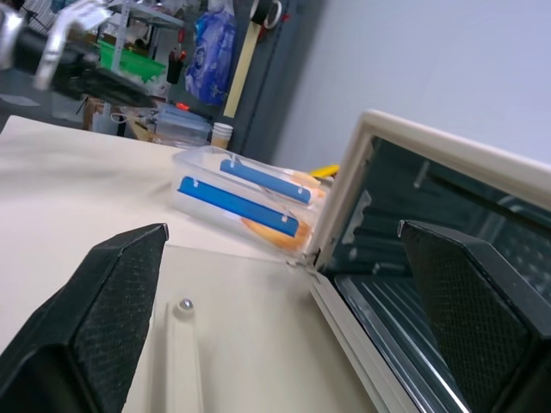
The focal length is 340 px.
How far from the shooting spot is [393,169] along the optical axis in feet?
1.009

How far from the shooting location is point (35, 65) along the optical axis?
357 mm

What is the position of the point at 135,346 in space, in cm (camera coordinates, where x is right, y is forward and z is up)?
(-3.1, 7.6, -3.2)

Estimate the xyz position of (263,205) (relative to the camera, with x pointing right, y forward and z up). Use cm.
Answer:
(-0.9, 40.2, 0.0)

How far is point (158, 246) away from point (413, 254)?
71 mm

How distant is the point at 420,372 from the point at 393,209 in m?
0.146

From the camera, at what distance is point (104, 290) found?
6.4 cm

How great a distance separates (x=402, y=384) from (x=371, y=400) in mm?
24

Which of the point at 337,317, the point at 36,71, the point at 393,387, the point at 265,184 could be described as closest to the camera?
the point at 393,387

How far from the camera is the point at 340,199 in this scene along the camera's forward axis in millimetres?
310

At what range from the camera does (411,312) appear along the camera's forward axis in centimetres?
30.7

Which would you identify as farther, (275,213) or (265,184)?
(265,184)

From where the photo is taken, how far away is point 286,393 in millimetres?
225

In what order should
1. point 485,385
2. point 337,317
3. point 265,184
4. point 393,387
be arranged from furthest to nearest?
point 265,184
point 337,317
point 393,387
point 485,385

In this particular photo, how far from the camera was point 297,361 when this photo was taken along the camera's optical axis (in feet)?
0.829

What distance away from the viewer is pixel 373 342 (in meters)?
0.256

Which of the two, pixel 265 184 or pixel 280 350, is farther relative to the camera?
pixel 265 184

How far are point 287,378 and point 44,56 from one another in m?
0.389

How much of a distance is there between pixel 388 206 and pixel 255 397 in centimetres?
20.4

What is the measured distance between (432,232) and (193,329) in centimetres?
20.2

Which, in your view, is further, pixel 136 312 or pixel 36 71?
pixel 36 71

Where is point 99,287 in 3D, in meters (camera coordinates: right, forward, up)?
(-0.032, 0.063, -0.015)

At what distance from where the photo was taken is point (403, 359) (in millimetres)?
245
